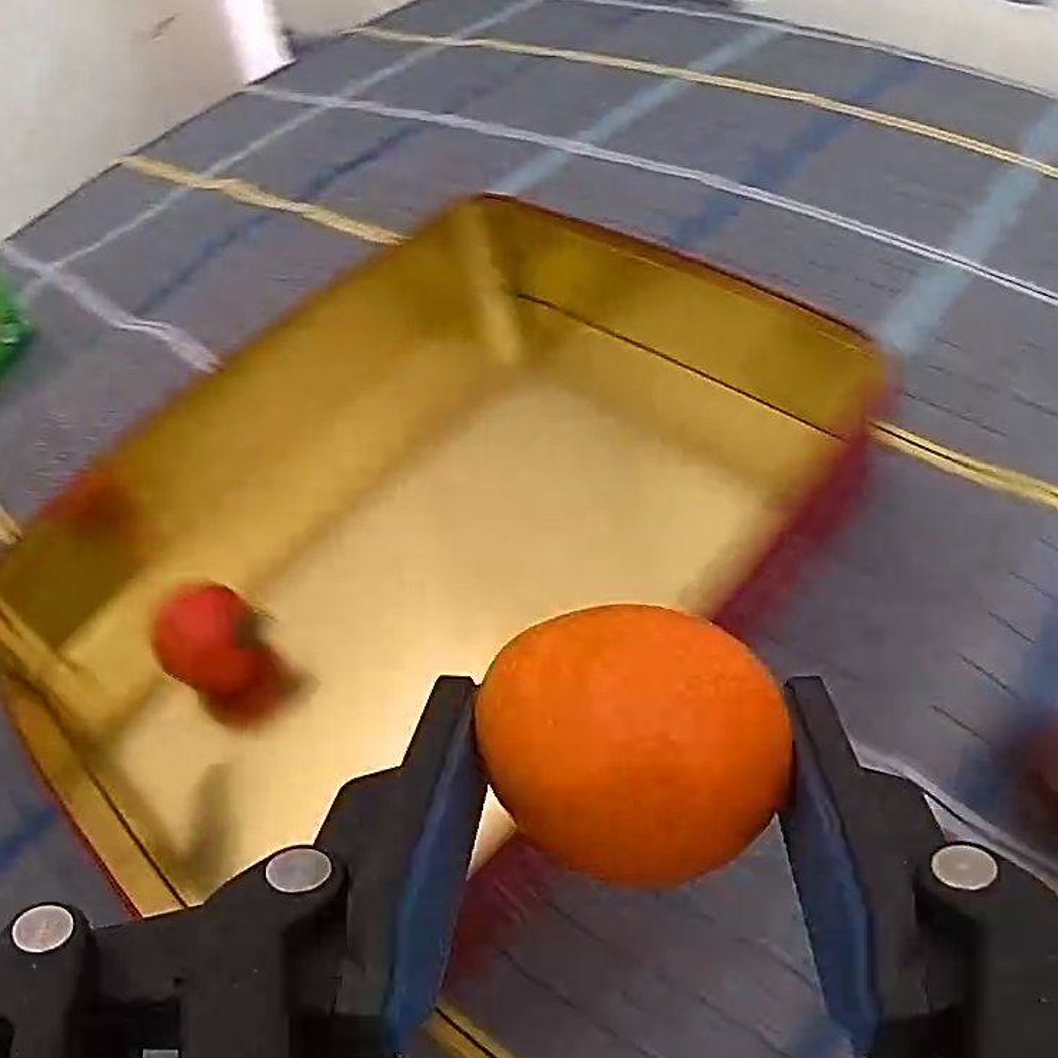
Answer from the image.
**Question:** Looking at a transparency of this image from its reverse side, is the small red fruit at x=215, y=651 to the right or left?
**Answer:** right

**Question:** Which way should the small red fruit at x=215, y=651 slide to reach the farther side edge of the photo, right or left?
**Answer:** right

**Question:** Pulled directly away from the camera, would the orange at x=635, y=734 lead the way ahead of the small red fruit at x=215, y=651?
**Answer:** no

